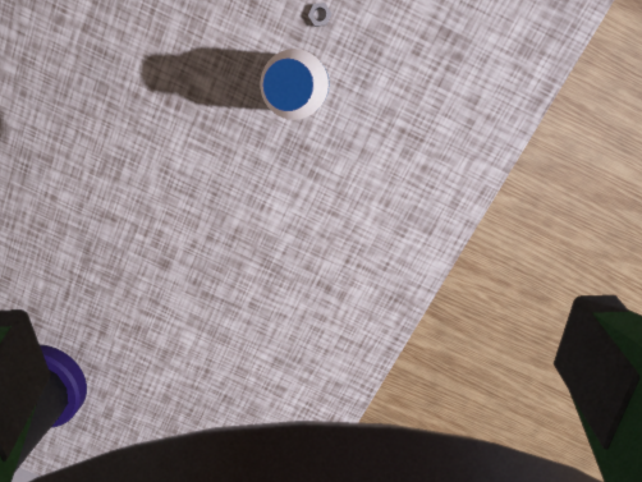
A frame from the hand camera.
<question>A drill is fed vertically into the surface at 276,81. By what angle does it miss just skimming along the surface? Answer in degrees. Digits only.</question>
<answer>90</answer>
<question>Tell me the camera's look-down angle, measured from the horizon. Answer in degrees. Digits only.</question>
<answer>74</answer>
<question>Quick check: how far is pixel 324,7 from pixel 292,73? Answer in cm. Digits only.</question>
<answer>14.0</answer>
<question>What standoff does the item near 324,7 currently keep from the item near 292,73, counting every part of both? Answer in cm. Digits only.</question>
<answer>2.3</answer>
